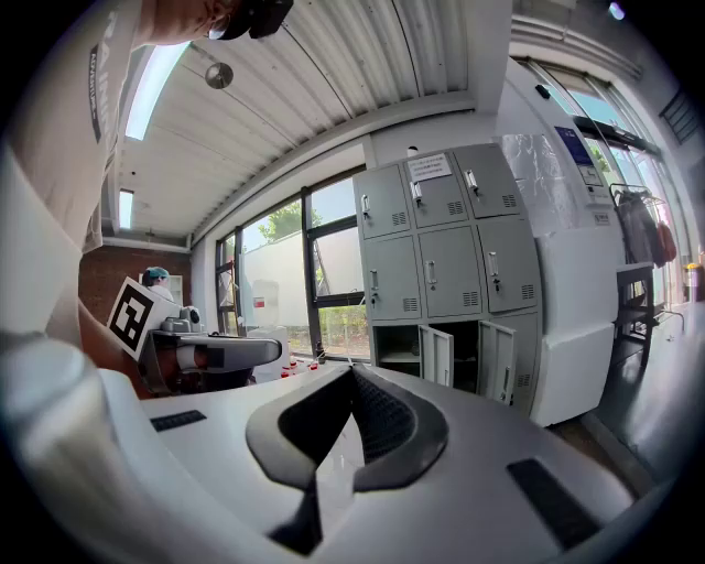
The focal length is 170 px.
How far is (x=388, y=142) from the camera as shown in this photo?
4.254ft

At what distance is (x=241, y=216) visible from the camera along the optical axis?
7.919ft

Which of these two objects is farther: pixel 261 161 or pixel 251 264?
pixel 251 264

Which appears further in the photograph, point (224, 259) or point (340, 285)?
point (224, 259)

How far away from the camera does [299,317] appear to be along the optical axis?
2019 mm

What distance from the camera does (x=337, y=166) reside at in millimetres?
1722

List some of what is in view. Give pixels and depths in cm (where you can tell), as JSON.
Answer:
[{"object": "white cabinet", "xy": [572, 275]}, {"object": "grey lockers", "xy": [446, 255], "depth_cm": 73.1}]

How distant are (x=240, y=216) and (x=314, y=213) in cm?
148.1

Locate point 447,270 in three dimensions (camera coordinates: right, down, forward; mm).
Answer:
(449, -64, 729)

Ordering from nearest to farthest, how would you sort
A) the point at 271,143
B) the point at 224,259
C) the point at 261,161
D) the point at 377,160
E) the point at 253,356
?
the point at 253,356 < the point at 377,160 < the point at 271,143 < the point at 261,161 < the point at 224,259

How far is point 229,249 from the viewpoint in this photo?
2.879 meters

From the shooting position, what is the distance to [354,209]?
5.807ft

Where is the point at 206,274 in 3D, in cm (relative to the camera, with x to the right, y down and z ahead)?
(-301.2, -18.4, 275.8)

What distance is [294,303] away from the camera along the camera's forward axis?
2.060 metres

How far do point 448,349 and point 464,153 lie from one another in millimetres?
993

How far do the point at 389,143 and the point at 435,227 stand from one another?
1.189 metres

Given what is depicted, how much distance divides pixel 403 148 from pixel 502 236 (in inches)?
47.98

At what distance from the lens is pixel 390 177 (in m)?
0.846
